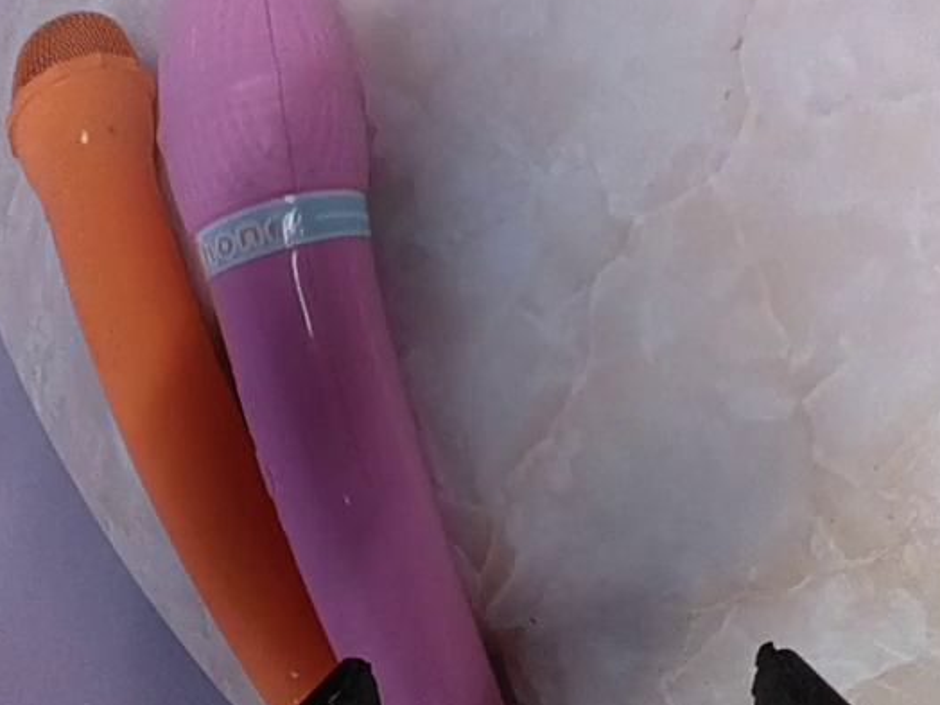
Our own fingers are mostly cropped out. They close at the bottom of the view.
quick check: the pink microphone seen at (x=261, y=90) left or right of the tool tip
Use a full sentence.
Horizontally, the pink microphone seen at (x=261, y=90) is offset from the gripper to the left.
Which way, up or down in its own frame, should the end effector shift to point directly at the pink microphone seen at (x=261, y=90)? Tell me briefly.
It's up in the gripper's frame.
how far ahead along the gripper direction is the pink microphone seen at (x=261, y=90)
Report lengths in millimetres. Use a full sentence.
The approach-axis offset between the TCP and the pink microphone seen at (x=261, y=90) is 57mm.
